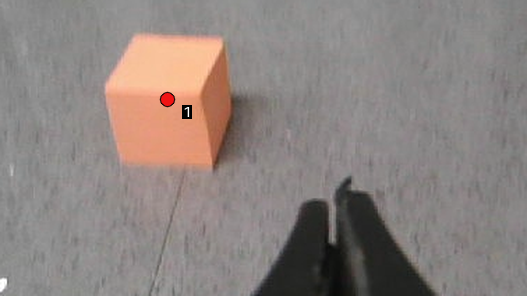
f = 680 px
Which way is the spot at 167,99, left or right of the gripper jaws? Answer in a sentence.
The answer is left.
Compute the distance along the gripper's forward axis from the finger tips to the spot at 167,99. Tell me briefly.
Looks like 10.9 inches.
